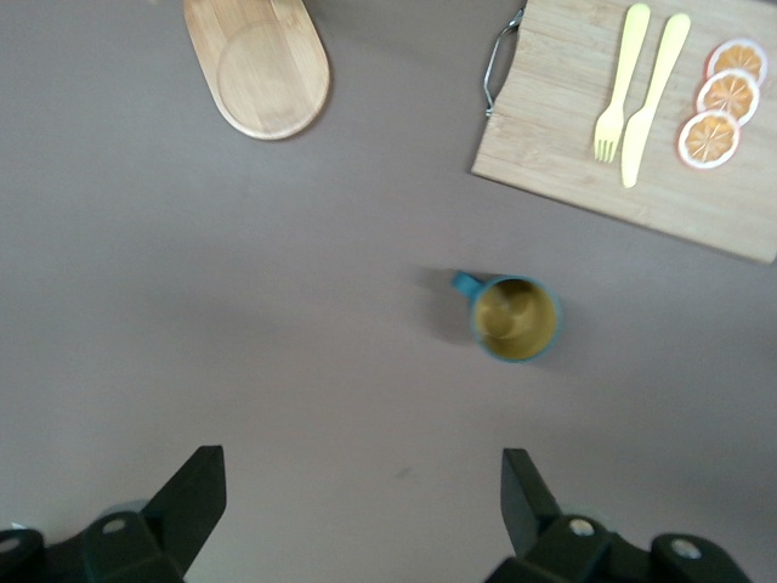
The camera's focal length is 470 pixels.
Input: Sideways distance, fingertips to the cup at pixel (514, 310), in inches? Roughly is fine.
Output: Right 6 in.
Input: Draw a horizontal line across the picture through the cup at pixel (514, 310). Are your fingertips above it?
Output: No.
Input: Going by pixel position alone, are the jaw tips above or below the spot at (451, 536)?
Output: Above.
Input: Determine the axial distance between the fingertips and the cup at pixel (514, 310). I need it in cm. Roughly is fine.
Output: 37 cm.
